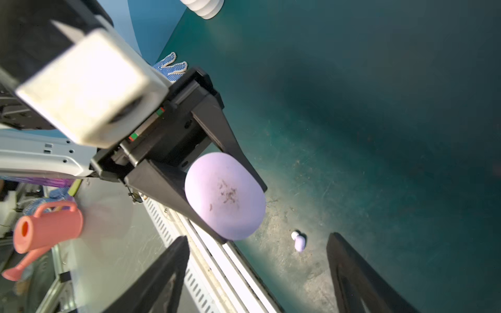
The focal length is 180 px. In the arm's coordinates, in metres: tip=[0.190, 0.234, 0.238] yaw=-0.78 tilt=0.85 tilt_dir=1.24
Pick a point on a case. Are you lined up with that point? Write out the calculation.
Case: at (225, 196)
Going straight down, the gripper lands at: (311, 211)
Offset right in the picture ≈ -0.016 m
Offset up in the picture ≈ 0.023 m
Picture right, in the arm's axes = (cos(yaw), sin(yaw)) = (cos(-0.78), sin(-0.78)) = (0.711, -0.703)
Picture up, in the arm's axes = (-sin(yaw), cos(yaw)) = (0.703, 0.711)
Move = offset right * picture right + offset up * picture up = -0.016 * (0.711, -0.703) + 0.023 * (0.703, 0.711) = (0.005, 0.028) m
Target = tip + move = (0.190, 0.234) + (0.005, 0.028) = (0.195, 0.262) m
Distance to move = sqrt(0.005^2 + 0.028^2) = 0.028 m
Lined up (within 0.02 m)? 0.028 >= 0.02, so no
